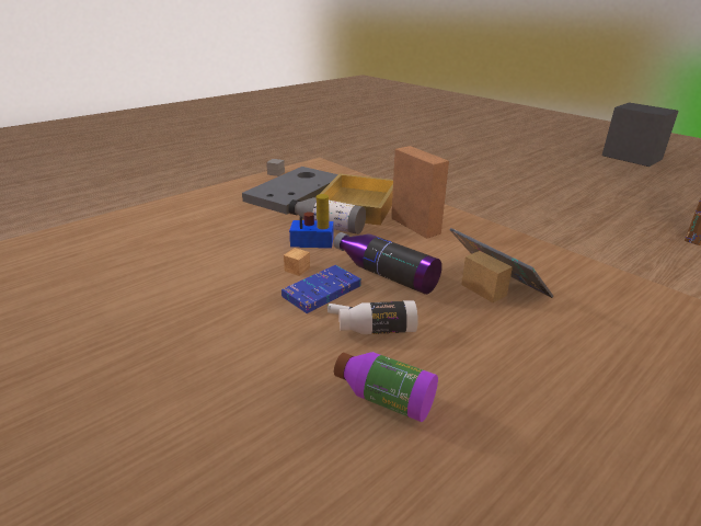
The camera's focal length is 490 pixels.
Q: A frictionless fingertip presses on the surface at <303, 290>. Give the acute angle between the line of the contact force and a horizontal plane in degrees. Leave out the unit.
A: 90
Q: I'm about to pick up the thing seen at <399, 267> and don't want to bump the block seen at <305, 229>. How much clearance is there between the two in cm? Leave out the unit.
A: 2.8
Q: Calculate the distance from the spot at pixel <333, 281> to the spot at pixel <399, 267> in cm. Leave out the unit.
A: 10.6
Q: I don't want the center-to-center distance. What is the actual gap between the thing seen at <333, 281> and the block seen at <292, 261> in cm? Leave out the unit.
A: 3.1
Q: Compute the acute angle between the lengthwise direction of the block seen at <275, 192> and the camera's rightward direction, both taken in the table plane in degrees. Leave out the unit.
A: 57
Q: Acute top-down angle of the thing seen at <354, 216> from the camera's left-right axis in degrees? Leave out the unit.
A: 25
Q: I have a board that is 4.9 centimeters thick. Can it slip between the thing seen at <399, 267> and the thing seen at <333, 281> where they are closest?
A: no
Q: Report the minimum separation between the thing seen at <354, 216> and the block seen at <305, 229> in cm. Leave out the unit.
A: 1.2
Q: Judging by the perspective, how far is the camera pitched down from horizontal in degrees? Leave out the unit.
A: 30
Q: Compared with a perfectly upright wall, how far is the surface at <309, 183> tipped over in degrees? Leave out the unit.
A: 84
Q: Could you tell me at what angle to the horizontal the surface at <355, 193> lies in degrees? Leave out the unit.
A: 2
